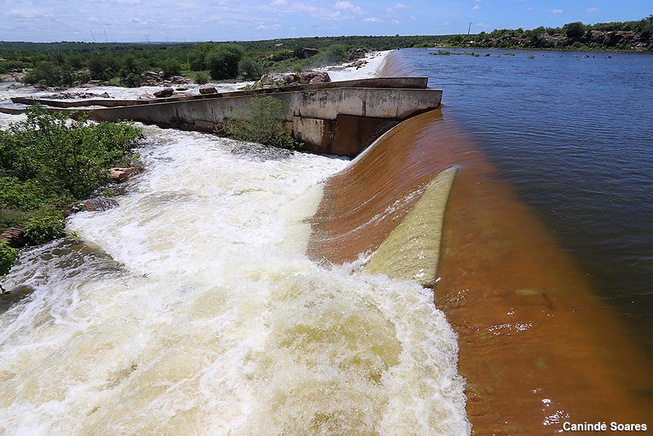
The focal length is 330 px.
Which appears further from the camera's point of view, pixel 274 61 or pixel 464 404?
pixel 274 61

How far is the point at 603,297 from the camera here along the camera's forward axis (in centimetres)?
432

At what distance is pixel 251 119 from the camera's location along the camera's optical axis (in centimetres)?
1497

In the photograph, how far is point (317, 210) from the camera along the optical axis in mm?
9523

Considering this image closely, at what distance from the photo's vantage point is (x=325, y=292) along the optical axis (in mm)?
5168

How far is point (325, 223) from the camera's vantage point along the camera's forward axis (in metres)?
8.78

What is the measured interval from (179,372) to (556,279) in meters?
5.25

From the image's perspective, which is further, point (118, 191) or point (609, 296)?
point (118, 191)

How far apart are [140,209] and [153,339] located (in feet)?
18.8

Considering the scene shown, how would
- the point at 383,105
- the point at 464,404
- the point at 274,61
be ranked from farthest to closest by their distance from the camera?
the point at 274,61 → the point at 383,105 → the point at 464,404

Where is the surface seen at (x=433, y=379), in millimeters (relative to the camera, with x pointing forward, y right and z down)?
(3844, 1240, 1868)

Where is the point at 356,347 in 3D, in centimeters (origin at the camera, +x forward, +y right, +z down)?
(425, 38, 166)

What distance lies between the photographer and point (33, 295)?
6.14 meters

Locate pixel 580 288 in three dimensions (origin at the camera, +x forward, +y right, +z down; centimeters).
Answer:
(445, 341, 95)

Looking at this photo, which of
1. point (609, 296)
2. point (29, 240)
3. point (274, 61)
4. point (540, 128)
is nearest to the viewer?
point (609, 296)

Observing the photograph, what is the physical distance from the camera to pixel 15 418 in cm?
397

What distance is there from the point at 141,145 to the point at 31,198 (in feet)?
21.7

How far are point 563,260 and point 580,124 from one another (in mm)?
10061

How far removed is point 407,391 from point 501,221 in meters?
3.64

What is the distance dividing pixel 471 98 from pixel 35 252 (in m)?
18.1

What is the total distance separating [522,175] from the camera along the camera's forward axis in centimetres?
771

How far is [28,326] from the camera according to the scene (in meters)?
5.41

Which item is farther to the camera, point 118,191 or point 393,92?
point 393,92
